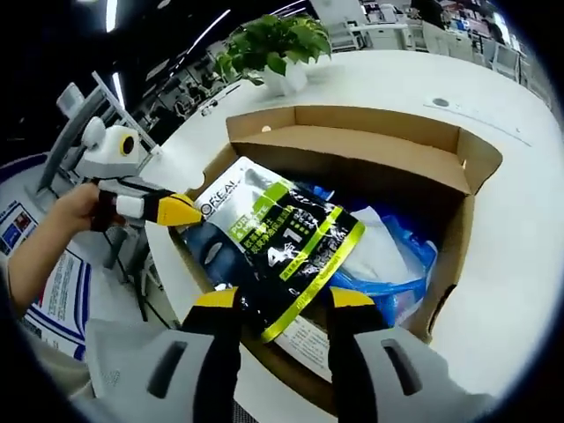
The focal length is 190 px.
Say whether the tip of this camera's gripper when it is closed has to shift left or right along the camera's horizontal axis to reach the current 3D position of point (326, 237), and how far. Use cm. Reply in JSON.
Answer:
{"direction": "right", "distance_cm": 2.2}

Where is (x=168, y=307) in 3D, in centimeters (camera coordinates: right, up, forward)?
(-101.2, -88.7, 124.9)

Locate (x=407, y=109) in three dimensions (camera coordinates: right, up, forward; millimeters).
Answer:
(241, 191, 261)

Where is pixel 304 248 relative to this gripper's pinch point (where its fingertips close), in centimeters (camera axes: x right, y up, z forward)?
(0.5, 2.5, 0.9)

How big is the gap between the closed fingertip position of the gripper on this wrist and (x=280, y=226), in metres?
0.05

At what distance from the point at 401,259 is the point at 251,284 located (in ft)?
0.37

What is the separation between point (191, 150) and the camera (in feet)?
2.11

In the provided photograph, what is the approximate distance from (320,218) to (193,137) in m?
0.82

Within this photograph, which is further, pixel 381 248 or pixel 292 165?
pixel 292 165

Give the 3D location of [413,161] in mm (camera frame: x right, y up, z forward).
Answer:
(111, 40, 126)

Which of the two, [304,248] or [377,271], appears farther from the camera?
[304,248]

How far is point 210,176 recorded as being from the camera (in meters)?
0.25

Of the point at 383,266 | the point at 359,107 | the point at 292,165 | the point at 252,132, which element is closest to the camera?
the point at 383,266

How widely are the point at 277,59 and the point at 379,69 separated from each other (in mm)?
337

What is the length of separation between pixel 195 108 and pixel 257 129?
19.114 ft

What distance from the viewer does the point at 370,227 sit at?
0.430 feet

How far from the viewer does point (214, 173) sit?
254mm

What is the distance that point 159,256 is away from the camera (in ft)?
1.15

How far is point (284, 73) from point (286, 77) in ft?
0.33

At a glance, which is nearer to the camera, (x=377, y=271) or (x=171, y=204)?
(x=377, y=271)

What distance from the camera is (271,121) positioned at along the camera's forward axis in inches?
11.96

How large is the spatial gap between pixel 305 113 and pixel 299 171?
0.587ft

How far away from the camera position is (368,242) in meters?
0.12

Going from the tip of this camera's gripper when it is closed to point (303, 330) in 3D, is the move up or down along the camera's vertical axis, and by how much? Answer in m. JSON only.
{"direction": "down", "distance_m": 0.027}

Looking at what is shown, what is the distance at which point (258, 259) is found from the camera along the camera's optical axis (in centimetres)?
14.3

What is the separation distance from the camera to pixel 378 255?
116 millimetres

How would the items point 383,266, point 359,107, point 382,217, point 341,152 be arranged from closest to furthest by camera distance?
point 383,266
point 382,217
point 341,152
point 359,107
